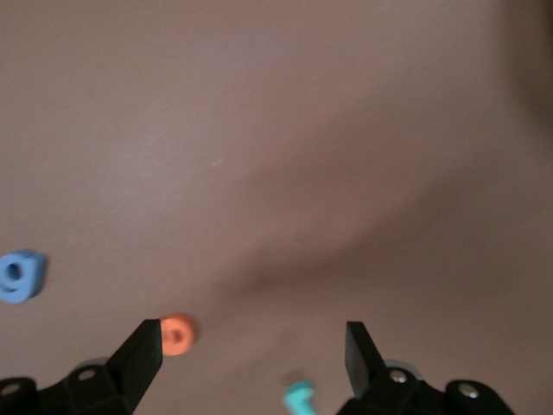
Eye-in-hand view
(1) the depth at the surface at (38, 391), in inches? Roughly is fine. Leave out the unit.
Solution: 4
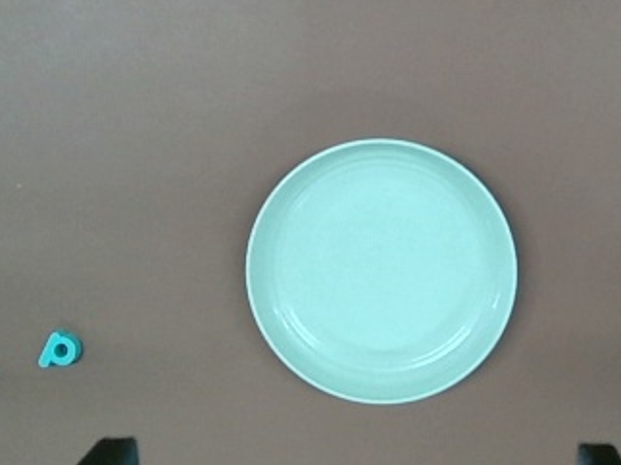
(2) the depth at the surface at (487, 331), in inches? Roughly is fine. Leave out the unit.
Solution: 21
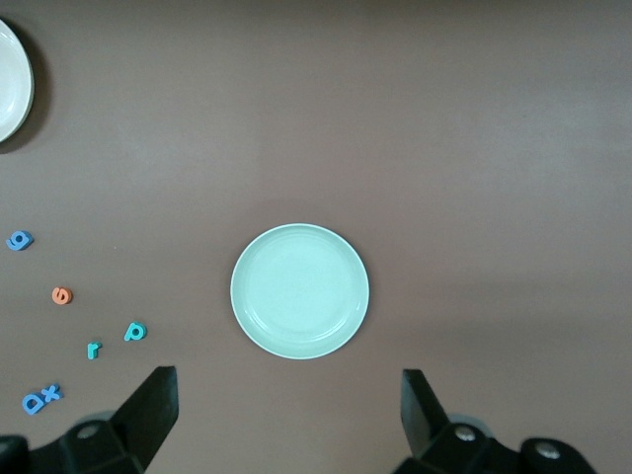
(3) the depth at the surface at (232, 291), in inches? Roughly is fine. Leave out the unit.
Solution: 22
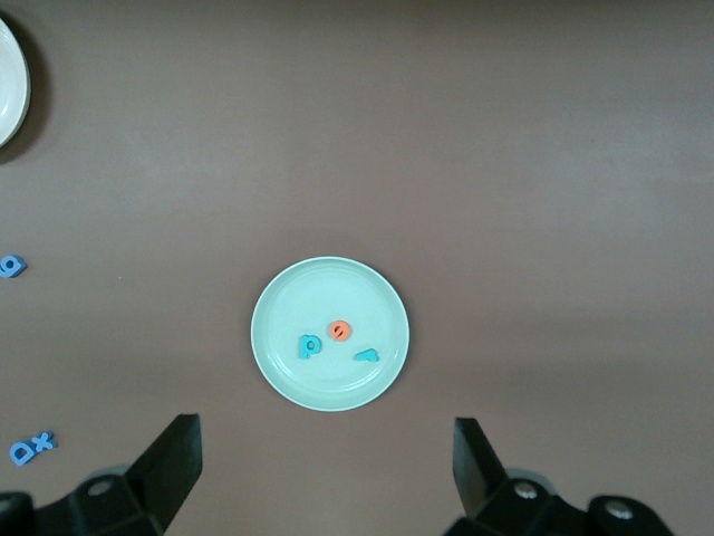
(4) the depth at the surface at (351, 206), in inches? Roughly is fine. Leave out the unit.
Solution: 22
